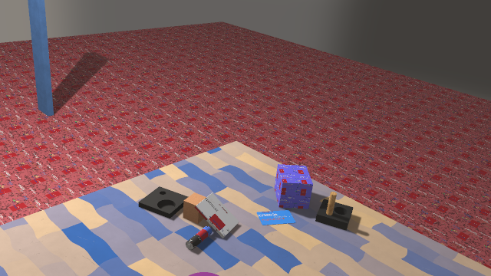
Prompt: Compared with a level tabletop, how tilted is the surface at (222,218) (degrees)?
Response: 33°

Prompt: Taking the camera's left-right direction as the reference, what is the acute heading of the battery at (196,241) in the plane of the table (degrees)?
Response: 59°

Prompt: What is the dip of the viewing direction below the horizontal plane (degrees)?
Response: 25°

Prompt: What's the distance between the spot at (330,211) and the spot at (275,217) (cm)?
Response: 13.5 centimeters

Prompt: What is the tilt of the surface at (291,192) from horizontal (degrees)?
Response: 90°

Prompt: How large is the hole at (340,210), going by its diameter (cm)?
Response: 3.4 centimeters

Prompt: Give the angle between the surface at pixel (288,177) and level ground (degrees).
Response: 0°

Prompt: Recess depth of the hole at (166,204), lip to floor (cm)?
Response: 1.2 centimeters

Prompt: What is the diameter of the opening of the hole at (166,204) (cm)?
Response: 4.3 centimeters

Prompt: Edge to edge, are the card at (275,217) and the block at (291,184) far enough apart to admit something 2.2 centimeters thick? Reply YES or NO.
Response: NO

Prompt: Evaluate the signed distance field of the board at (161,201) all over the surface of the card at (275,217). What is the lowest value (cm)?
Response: 17.1 centimeters

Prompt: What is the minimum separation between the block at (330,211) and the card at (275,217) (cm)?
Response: 5.1 centimeters

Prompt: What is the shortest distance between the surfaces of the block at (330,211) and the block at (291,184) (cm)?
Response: 2.9 centimeters

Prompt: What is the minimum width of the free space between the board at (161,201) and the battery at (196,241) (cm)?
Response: 9.3 centimeters

